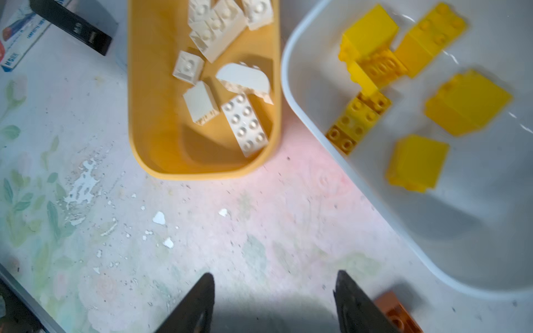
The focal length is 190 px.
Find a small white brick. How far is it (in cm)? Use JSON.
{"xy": [239, 112], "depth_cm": 19.7}
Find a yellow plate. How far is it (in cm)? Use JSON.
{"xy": [180, 150], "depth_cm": 25.1}
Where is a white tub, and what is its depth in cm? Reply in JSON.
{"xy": [465, 226], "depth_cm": 18.2}
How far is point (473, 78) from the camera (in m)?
0.16
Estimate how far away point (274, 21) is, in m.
0.16
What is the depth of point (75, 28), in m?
0.26
